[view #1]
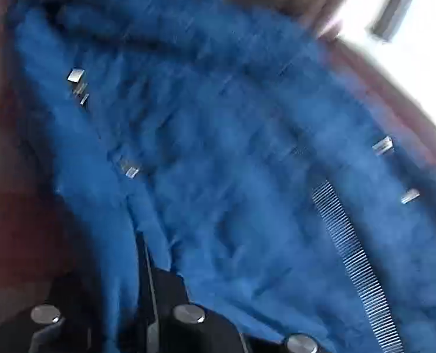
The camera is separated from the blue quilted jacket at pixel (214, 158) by 10.0 inches.
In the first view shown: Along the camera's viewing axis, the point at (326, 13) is 30.9 inches out.
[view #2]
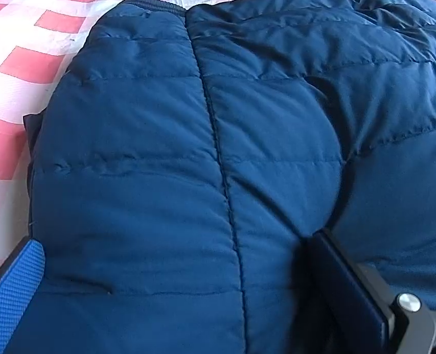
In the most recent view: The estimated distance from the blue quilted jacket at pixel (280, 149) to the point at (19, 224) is 5.7 inches.
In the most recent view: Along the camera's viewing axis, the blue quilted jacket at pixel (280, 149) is 5.2 inches out.
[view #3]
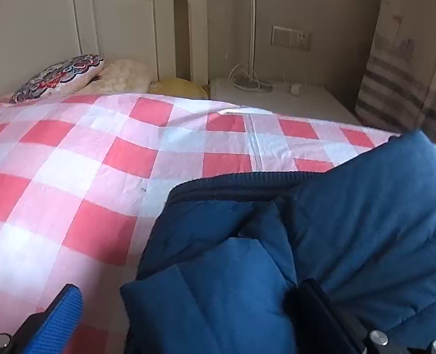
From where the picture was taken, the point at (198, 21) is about 33.9 inches away.
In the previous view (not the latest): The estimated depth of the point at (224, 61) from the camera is 6.4 inches.
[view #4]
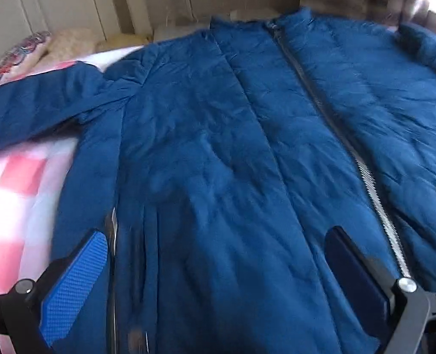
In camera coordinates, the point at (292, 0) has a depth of 38.2 inches.
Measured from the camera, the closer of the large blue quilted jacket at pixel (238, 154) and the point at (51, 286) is the point at (51, 286).
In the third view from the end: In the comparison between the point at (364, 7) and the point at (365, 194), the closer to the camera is the point at (365, 194).
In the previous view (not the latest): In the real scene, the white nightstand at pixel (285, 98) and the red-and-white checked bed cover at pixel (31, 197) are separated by 34.2 inches, point to point.
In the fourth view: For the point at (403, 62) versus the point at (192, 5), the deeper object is the point at (192, 5).
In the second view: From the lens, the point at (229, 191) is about 4.7 inches away.
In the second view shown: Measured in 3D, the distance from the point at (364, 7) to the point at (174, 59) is 7.0 inches.
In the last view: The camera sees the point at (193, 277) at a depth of 5.9 inches.
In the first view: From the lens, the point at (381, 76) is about 29.6 inches away.
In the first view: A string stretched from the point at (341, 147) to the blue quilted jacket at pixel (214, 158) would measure 6.2 inches.
